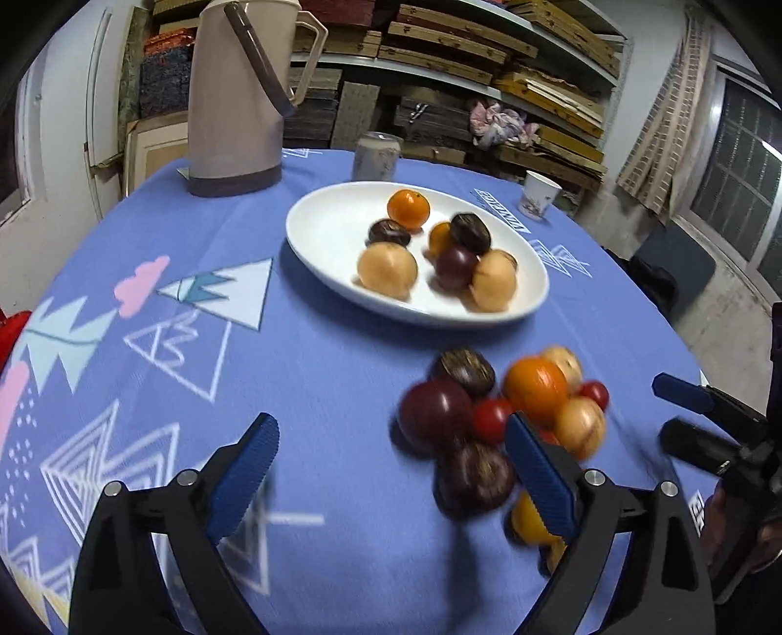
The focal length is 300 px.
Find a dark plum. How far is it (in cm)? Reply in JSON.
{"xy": [433, 420], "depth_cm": 14.0}
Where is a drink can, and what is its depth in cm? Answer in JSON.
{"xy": [377, 157], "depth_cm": 36.8}
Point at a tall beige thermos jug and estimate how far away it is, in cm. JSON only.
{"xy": [235, 98], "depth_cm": 25.3}
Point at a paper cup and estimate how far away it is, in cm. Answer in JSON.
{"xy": [540, 196], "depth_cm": 46.9}
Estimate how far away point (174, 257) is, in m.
0.231
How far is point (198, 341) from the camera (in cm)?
17.5
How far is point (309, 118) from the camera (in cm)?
104.6
